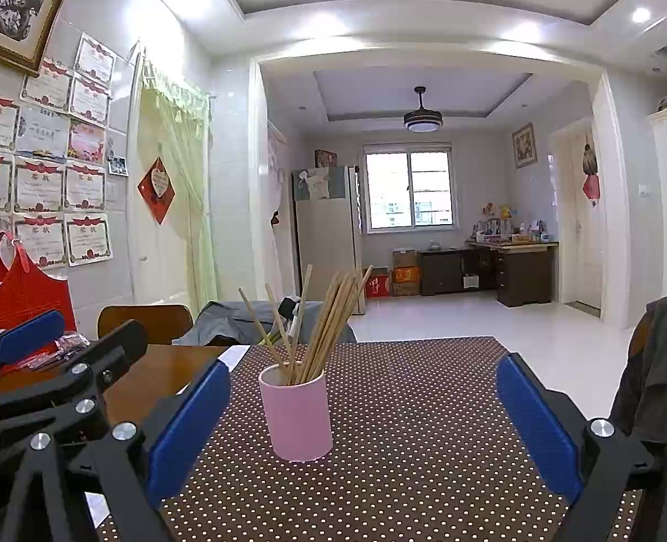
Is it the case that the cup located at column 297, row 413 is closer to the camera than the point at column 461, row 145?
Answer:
Yes.
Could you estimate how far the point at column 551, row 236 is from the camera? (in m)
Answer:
2.81 meters.
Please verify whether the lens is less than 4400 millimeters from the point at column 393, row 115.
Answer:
Yes.
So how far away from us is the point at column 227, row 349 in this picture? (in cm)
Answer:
76 centimeters.
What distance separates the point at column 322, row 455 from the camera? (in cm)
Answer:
36 centimeters.
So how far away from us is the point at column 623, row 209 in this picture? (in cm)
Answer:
175 centimeters.
